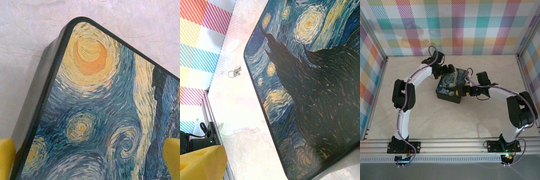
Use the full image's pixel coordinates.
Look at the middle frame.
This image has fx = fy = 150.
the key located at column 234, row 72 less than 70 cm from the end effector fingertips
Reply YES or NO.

YES

